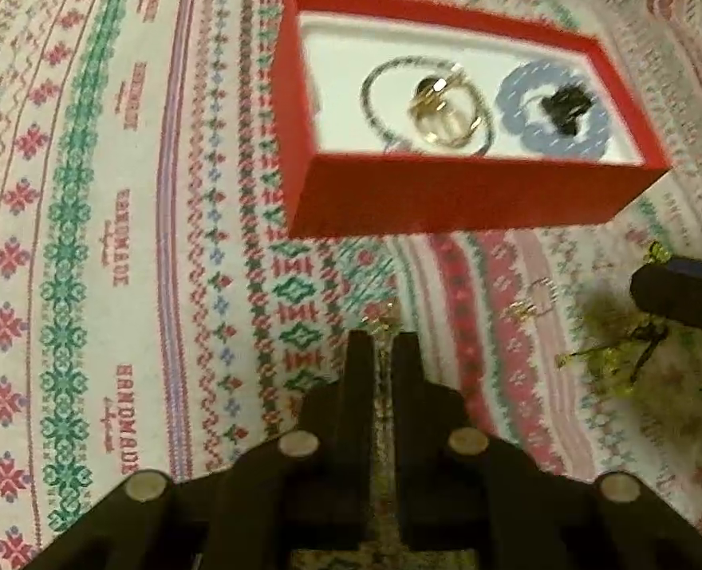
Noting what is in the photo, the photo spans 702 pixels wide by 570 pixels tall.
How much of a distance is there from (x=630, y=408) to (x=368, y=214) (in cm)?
15.9

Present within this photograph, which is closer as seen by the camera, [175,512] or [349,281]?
[175,512]

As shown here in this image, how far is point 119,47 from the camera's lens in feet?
0.671

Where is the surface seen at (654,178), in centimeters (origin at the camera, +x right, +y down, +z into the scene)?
(15.1, -4.9, 20.7)

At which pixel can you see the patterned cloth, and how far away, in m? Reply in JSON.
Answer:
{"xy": [66, 201], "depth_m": 0.177}

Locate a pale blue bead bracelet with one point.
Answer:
(549, 113)

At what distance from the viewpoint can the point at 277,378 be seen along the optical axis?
0.178 meters

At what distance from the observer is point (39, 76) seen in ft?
0.632

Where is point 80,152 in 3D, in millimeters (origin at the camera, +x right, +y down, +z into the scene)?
(-118, -53, 184)

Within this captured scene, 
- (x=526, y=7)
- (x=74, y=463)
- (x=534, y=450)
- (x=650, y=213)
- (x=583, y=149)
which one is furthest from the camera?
(x=526, y=7)

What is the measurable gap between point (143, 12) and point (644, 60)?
1.198 feet

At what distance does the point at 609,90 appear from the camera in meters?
0.227

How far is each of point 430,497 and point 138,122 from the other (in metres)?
0.192

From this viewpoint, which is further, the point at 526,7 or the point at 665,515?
the point at 526,7

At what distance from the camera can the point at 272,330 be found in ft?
0.597

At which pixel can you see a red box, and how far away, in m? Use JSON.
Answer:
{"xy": [465, 201], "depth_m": 0.190}

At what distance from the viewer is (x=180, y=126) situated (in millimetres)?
199

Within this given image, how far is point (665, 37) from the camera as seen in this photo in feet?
1.115

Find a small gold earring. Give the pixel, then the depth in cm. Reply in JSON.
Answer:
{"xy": [533, 301], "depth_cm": 21.6}

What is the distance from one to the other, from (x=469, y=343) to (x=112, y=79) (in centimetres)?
20.2

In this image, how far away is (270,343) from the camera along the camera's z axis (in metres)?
0.181
